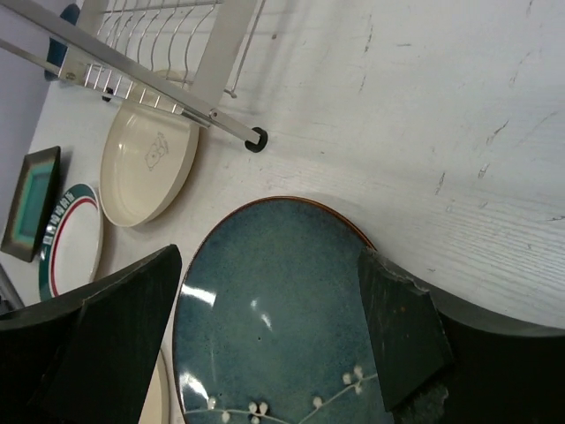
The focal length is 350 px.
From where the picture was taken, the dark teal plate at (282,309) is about 10.4 in away.
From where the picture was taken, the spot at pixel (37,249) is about 23.3 in away.
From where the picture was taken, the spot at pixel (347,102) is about 10.9 in away.
